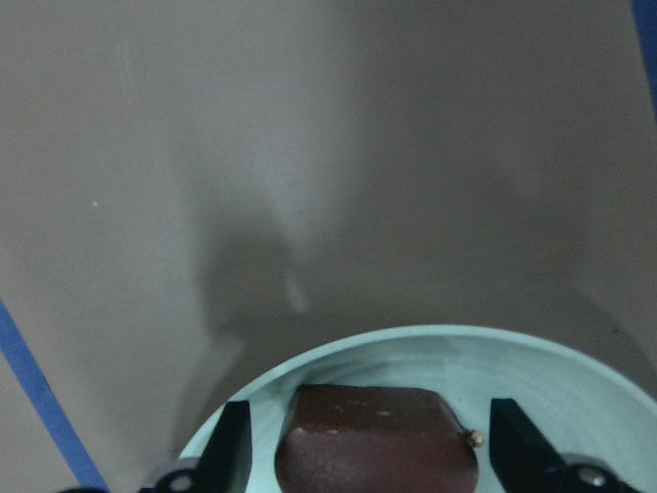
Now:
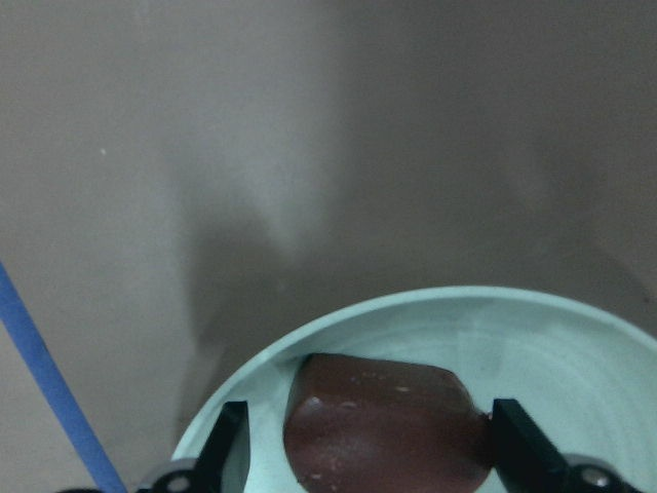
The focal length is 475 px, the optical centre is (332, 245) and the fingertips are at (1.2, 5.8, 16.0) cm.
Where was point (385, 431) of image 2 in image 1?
[367, 456]
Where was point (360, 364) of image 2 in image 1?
[345, 392]
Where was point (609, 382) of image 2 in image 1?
[584, 412]
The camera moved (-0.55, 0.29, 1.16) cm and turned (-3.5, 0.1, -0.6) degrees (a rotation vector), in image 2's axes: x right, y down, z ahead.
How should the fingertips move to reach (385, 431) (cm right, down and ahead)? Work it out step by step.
In image 1: (367, 456)
Lens distortion: small
Without the rotation = (367, 456) rotated by (3.5, -0.1, 0.6) degrees = (363, 422)
Disparity in x = 363 - 385 = -22 px
Pixels from centre = 363 - 332 = 31 px
Depth = (focal length * move right - pixels from centre * move ahead) / disparity = (475 * (-0.55) - 31 * 1.16) / (-22) = (-261.25 - 35.96) / (-22) = -297.21 / (-22) = 13.5 cm
Right of the camera = (x - centre x) * depth / focal length = (385 - 332) * 13.5 / 475 = 1.5 cm
Down from the camera = (y - centre y) * depth / focal length = (431 - 245) * 13.5 / 475 = 5.3 cm
Offset = (right, down, depth) - fingertips = (1.5, 5.3, 13.5) - (1.2, 5.8, 16.0) = (0.3, -0.5, -2.5) cm
Would closing now pinch that exact spot? yes
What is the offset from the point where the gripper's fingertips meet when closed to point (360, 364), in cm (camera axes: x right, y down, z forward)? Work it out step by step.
In image 1: (345, 392)
Lens distortion: small, but the point shifts too little to triangulate reliably
Depth by eye: about 14.9 cm
Right of the camera = (x - centre x) * depth / focal length = (360 - 332) * 14.9 / 475 = 0.9 cm
Down from the camera = (y - centre y) * depth / focal length = (364 - 245) * 14.9 / 475 = 3.7 cm
Offset = (right, down, depth) - fingertips = (0.9, 3.7, 14.9) - (1.2, 5.8, 16.0) = (-0.3, -2.1, -1.1) cm
Would closing now pinch that exact spot? no
